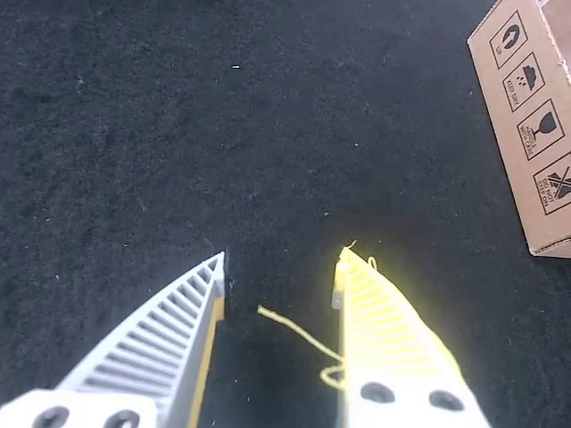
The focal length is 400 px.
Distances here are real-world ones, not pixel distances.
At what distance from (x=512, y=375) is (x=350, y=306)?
0.125 m

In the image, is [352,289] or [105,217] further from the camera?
[105,217]

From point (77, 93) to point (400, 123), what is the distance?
180 mm

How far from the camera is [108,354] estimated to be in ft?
0.290

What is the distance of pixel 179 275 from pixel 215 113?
0.092m

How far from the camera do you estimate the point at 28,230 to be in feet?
0.558

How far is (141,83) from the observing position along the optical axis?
218 millimetres

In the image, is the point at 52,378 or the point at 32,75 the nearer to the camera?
the point at 52,378

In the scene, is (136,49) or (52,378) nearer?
(52,378)

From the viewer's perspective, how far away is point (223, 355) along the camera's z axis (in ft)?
0.538

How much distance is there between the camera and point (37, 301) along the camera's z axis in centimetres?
15.8

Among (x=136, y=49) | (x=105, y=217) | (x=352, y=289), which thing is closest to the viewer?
(x=352, y=289)

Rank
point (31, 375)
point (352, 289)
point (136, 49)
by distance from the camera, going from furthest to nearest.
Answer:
point (136, 49) → point (31, 375) → point (352, 289)

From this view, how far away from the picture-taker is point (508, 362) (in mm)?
189

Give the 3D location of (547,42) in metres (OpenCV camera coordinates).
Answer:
(0.147, -0.090, 0.220)

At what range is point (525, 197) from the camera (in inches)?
8.99

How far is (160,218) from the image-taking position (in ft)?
0.607

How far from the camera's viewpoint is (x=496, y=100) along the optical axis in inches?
10.15

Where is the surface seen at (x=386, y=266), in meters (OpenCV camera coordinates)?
(0.054, 0.028, 0.199)

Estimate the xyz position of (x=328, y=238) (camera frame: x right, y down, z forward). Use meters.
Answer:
(0.026, 0.015, 0.199)

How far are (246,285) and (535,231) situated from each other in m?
0.158

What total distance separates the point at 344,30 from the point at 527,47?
11.1cm

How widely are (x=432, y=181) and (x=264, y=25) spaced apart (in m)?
0.144
